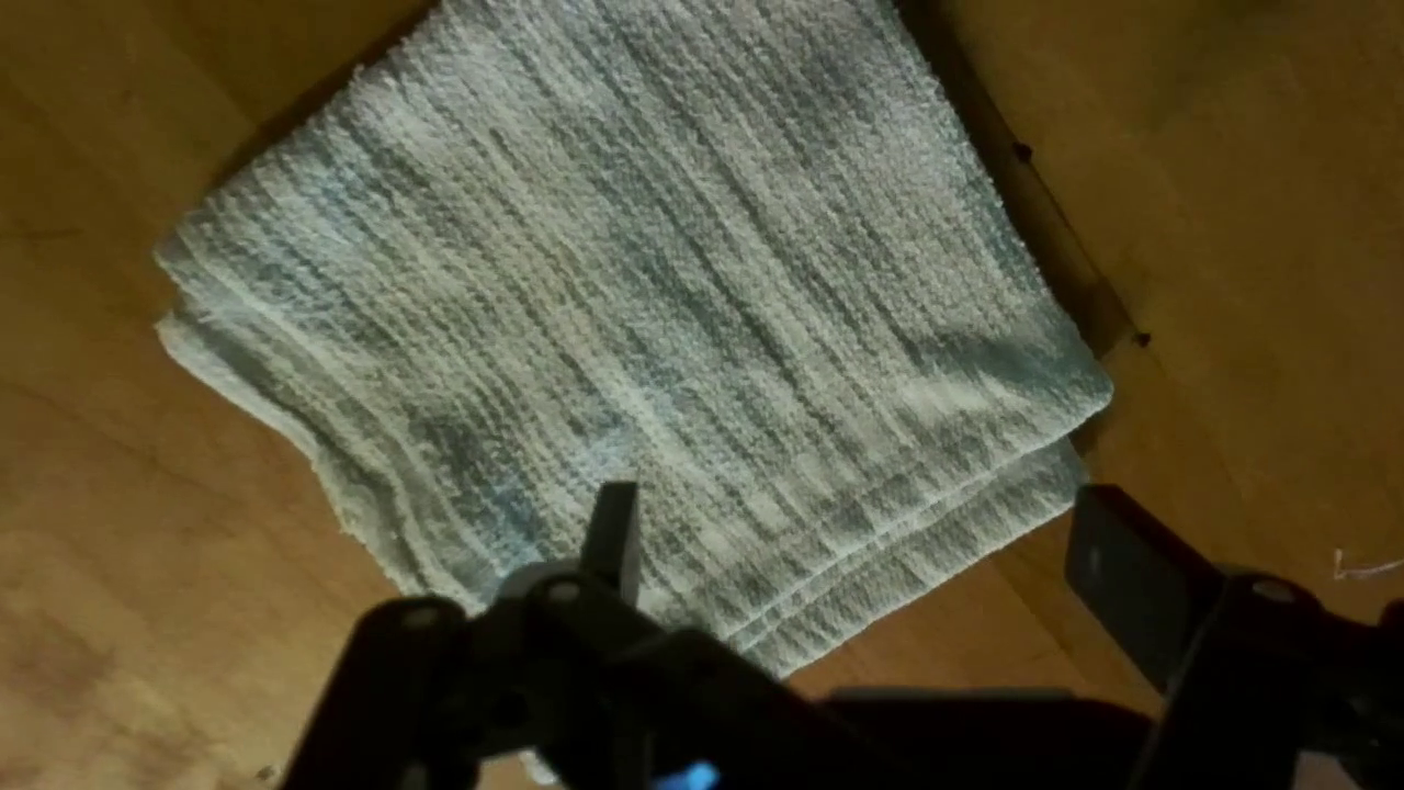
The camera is 22.6 centimetres above the table.
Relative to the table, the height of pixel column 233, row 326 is 1.6 centimetres.
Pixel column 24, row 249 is 0.0 centimetres above the table.
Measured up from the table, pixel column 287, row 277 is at 1.5 centimetres.
